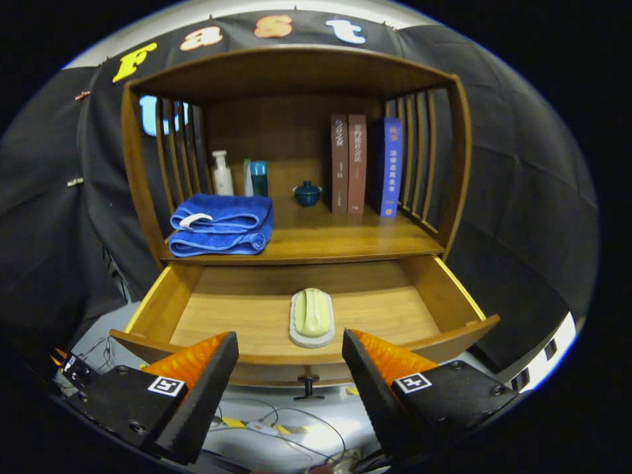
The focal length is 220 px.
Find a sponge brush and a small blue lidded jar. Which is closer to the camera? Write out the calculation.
Sponge brush: at (312, 317), depth ~ 31.5 cm
Small blue lidded jar: at (308, 193), depth ~ 50.0 cm
Compare the depths: 31.5 < 50.0
Closer: sponge brush
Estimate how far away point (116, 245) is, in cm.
96.7
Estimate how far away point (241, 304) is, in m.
0.376
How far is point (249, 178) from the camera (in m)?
0.486
